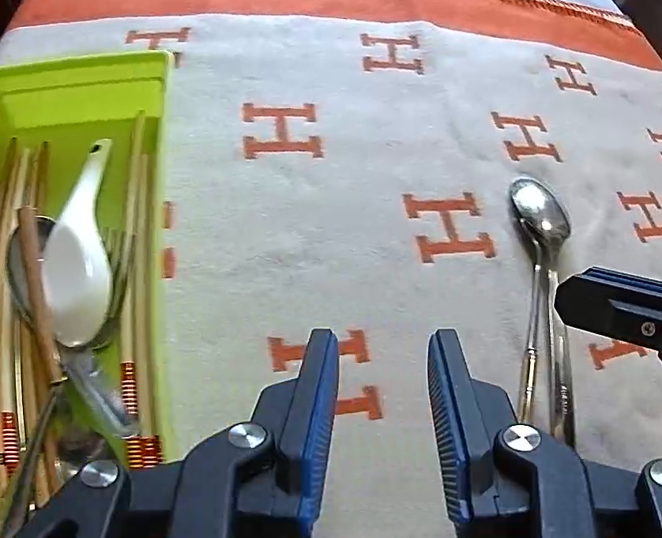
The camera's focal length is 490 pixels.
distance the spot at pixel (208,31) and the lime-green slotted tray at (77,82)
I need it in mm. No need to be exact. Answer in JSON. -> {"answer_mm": 117}
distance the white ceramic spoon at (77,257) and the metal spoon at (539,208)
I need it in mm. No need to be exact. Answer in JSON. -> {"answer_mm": 258}
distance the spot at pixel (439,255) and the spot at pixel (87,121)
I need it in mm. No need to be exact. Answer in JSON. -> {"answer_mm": 223}
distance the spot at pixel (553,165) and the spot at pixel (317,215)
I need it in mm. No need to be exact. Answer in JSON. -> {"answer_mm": 177}
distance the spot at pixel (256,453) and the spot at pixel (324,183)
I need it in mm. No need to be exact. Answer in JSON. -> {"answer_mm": 207}
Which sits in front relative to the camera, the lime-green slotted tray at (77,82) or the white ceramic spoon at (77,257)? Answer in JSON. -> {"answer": "white ceramic spoon"}
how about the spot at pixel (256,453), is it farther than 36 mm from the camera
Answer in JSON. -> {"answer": true}
